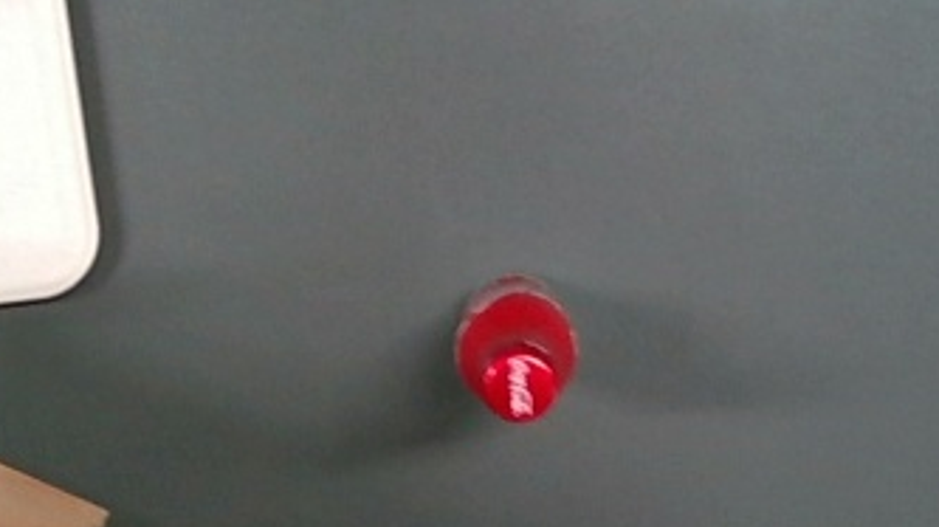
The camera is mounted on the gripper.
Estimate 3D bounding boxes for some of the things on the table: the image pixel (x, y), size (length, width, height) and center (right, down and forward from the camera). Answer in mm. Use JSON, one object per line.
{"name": "red bottle", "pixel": [517, 348], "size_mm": [47, 40, 190], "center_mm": [19, 29, 487]}

